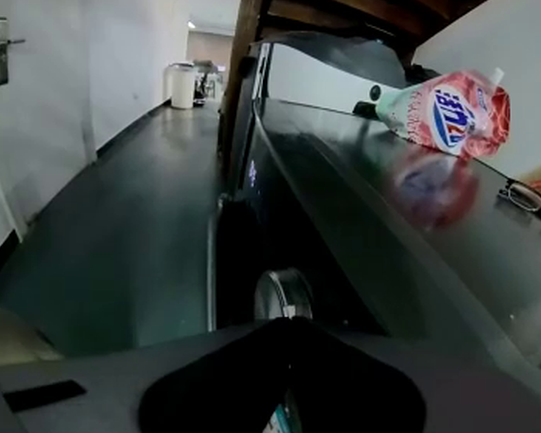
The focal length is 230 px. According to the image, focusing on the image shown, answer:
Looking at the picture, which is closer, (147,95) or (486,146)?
(486,146)

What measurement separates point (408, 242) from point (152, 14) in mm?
4012

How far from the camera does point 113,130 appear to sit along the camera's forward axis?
2.20 meters

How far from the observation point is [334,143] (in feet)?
0.89

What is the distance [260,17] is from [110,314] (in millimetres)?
2015

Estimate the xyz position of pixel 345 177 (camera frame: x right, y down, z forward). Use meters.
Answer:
(0.060, -0.032, 0.180)

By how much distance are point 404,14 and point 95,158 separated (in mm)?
2842

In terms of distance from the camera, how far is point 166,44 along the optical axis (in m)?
3.35

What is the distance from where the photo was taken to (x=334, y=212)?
0.14 meters

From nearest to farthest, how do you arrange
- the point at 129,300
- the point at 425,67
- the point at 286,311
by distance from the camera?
the point at 286,311, the point at 129,300, the point at 425,67

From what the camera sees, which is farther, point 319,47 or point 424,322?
point 319,47

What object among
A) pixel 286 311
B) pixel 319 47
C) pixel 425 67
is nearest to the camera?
pixel 286 311

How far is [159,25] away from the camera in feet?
9.33

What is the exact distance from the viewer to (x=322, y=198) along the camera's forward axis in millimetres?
151

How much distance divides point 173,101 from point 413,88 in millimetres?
4742

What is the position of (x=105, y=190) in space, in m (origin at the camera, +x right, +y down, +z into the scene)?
(-1.217, -0.178, 1.551)

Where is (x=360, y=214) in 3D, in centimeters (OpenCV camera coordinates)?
(5.5, -0.1, 13.8)

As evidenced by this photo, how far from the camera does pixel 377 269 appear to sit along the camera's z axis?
100 mm

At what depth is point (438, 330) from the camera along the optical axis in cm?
8.9

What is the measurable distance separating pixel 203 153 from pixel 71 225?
1463mm

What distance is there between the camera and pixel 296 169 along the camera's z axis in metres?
0.18

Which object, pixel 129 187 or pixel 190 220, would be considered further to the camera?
pixel 129 187

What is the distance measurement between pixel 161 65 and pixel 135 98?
4.262 ft
